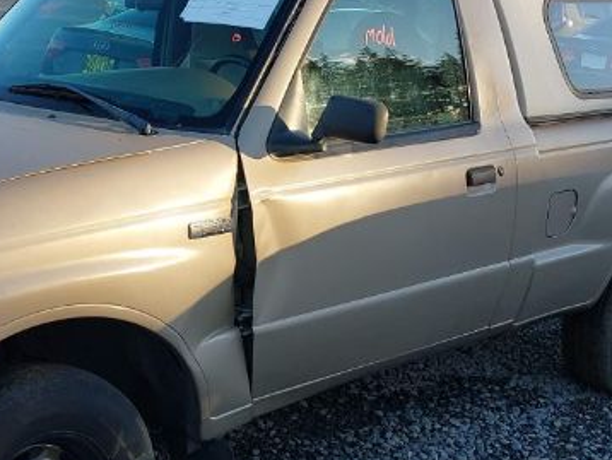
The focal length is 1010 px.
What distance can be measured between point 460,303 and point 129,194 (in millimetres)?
1503

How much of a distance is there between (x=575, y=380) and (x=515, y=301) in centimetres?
101

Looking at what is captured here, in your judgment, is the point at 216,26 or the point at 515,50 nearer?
the point at 216,26

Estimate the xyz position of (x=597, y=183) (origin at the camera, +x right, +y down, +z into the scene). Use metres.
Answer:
(1.14, -0.19, 4.17)

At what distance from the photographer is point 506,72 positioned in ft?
12.6

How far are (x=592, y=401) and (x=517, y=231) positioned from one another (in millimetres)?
1198

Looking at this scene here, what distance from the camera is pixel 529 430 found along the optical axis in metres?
4.26

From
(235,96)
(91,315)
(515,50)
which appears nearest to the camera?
(91,315)

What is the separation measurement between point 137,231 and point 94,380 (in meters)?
0.40

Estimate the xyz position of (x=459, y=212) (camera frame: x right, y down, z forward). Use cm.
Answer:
(52, -6, 355)

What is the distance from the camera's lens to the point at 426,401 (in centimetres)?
440

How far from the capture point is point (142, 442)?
2.69 metres

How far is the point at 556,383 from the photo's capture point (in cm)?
478

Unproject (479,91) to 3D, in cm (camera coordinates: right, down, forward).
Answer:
(62, -50, 372)

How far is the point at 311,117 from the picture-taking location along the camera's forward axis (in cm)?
314

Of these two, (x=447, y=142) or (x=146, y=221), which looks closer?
(x=146, y=221)

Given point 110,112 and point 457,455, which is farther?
point 457,455

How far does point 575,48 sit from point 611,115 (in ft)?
1.03

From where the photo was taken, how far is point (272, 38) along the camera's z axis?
3106 mm

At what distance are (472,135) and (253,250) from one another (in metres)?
1.11

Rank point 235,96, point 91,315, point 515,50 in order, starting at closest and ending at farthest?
point 91,315, point 235,96, point 515,50

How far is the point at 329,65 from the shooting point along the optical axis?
324 centimetres

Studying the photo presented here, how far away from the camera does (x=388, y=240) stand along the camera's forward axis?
3312 mm
